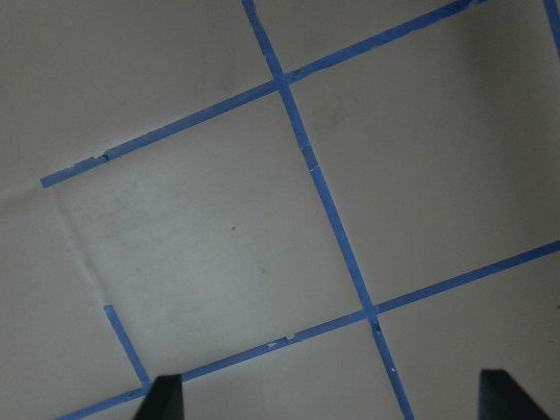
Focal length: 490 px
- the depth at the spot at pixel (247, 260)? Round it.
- Roughly 48cm
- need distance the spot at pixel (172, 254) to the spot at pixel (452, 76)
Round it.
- Roughly 31cm
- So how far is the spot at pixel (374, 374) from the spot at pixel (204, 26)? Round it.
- Roughly 38cm
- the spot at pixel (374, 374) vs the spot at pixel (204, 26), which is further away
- The spot at pixel (374, 374)
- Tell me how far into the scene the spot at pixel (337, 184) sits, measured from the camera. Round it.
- Roughly 46cm
